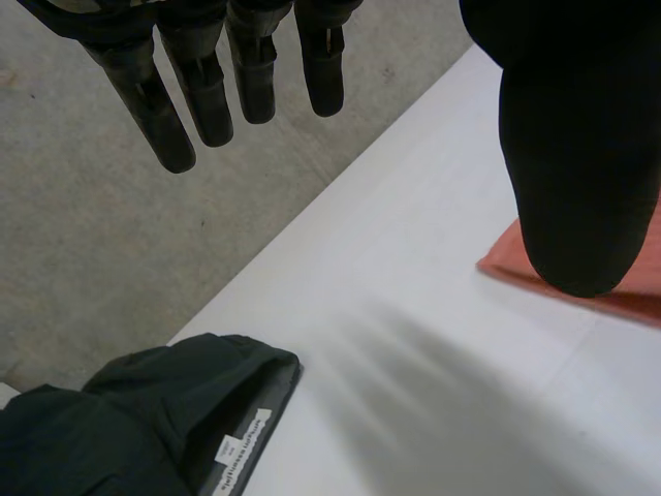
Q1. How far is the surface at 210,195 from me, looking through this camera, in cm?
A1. about 64.9 cm

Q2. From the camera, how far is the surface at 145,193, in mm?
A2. about 611 mm

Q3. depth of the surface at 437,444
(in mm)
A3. about 219 mm

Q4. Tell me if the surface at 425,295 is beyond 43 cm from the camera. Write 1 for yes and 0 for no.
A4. 0

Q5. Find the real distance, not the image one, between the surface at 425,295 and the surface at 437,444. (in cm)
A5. about 12.2 cm

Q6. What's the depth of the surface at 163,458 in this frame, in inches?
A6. about 12.1 in

